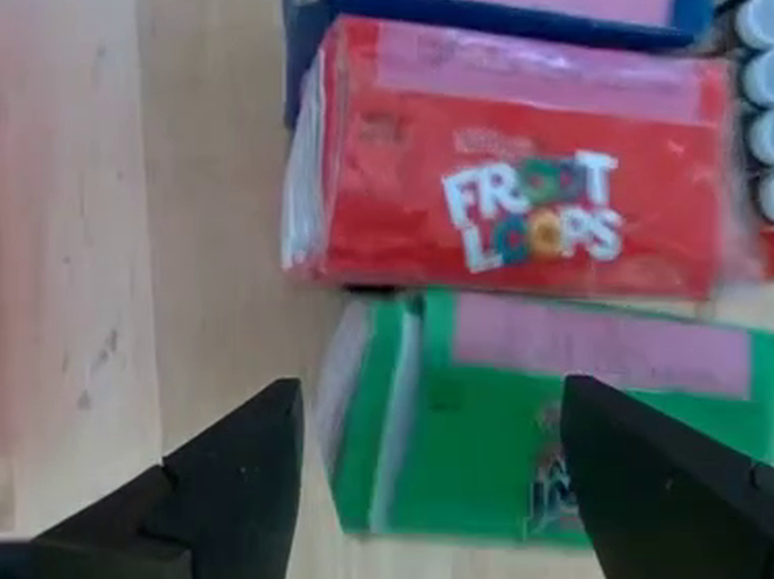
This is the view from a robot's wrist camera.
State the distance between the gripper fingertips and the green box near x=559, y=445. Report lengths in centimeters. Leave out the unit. 2.2
